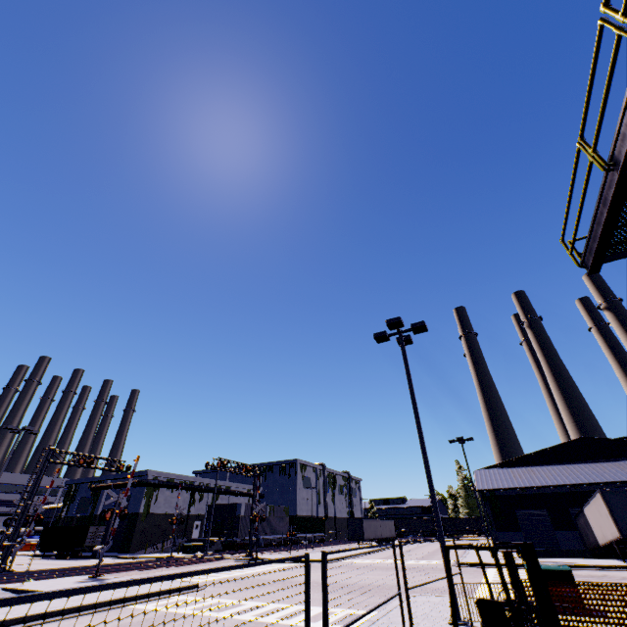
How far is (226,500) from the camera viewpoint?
63.0 m

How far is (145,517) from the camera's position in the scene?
47562mm

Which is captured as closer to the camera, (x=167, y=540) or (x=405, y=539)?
(x=167, y=540)

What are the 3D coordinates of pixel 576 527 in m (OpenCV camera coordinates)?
(26.98, 21.96, 32.16)

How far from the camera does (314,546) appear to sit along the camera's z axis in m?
48.0

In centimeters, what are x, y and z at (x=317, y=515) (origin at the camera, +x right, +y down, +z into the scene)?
(103, 4707, 7294)

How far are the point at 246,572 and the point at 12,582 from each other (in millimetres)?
14292

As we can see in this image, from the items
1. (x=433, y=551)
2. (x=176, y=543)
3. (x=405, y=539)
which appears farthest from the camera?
(x=405, y=539)

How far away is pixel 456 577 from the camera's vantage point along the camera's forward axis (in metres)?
19.4

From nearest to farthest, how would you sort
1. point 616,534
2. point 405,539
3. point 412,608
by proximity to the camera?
point 412,608
point 616,534
point 405,539

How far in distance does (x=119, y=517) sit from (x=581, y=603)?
26566 mm

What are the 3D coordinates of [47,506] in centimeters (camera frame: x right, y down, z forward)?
(-6119, 4451, 7212)

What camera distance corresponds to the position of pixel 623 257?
7.54 metres

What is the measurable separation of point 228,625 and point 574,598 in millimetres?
10491

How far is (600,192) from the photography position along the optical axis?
624 cm

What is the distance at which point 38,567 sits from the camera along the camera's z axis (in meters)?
30.6

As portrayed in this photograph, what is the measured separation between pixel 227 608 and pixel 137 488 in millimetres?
47725

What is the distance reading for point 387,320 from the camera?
45.9ft

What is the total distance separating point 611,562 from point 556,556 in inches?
476

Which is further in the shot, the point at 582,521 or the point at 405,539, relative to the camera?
the point at 405,539

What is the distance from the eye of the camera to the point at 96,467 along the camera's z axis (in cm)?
3094

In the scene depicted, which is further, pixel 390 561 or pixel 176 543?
pixel 176 543

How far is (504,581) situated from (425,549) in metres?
51.9
